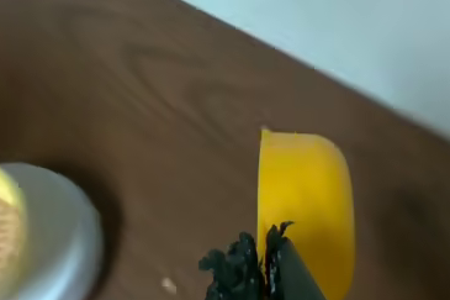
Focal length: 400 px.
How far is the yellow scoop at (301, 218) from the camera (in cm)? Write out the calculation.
True size ≈ 2.9 cm
Endpoints: (258, 218), (353, 218)
Size in pixels = 353 − 258 = 95 px
Distance from the camera = focal length × true size ÷ size in pixels = 400 × 2.9 ÷ 95 = 12.2 cm
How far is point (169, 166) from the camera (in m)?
0.383
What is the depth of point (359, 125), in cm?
42.0
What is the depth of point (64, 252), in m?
0.298
